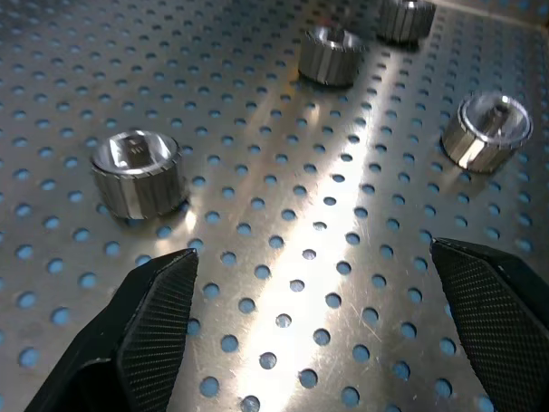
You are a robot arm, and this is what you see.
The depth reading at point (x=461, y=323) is 87 millimetres.
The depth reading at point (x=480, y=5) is 325 millimetres.
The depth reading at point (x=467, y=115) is 196 millimetres.
